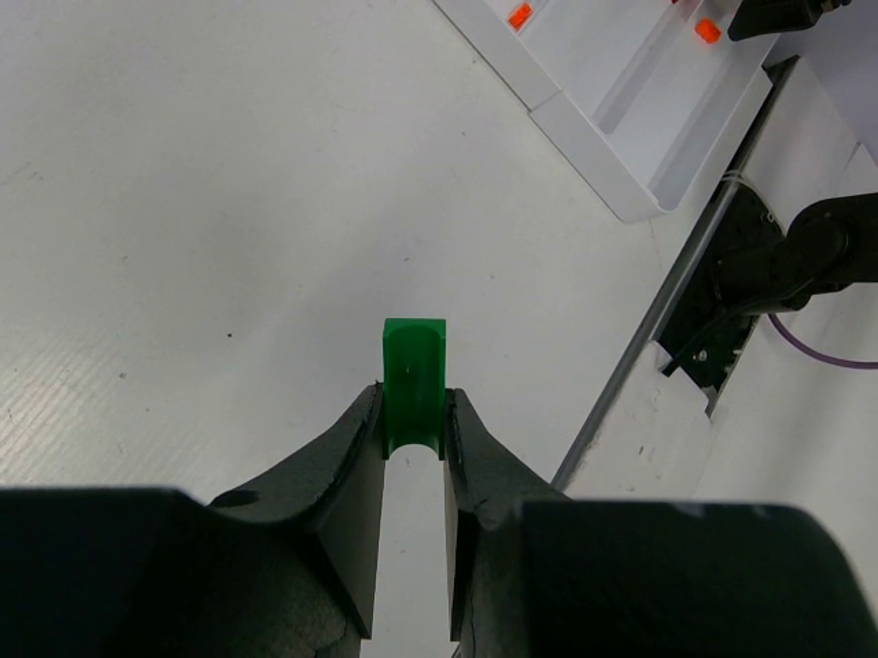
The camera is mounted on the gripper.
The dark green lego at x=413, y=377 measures 1.6cm across.
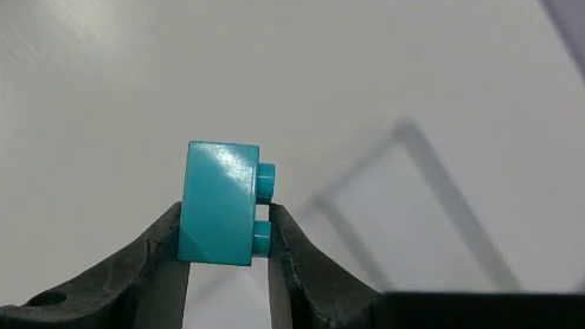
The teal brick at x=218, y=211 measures 2.0cm across.
